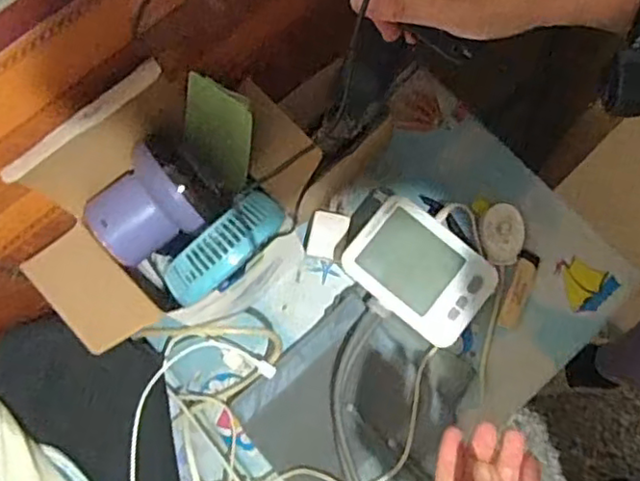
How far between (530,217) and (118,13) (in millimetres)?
446

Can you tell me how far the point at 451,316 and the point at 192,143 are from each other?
0.946 ft

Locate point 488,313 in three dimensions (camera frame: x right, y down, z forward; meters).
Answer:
(0.168, 0.072, 0.627)

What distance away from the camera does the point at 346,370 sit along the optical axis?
0.620 m

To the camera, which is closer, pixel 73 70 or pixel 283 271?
pixel 73 70

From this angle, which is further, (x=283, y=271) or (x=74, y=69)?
(x=283, y=271)

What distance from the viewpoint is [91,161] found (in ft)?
1.550

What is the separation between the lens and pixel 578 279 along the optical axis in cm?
62.8

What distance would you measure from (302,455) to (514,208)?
31.6 centimetres

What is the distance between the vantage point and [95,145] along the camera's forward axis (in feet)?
1.526

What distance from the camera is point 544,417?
45.22 inches

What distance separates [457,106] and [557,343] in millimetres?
271

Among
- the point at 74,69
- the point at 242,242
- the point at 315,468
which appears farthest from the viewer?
the point at 315,468

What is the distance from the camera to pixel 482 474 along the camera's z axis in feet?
1.264

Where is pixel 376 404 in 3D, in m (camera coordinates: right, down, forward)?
(0.055, 0.155, 0.609)

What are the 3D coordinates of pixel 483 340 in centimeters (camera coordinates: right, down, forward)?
(16.3, 9.9, 62.7)

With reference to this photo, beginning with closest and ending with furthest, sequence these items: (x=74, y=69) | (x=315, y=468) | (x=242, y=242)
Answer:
(x=74, y=69) < (x=242, y=242) < (x=315, y=468)

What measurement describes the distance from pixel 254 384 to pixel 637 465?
32.65 inches

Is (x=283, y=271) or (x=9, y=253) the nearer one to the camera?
(x=9, y=253)

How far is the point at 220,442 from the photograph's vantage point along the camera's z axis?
24.72 inches

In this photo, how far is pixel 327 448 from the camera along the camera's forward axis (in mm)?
604

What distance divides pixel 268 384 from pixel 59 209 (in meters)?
0.259

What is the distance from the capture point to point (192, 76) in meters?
0.475
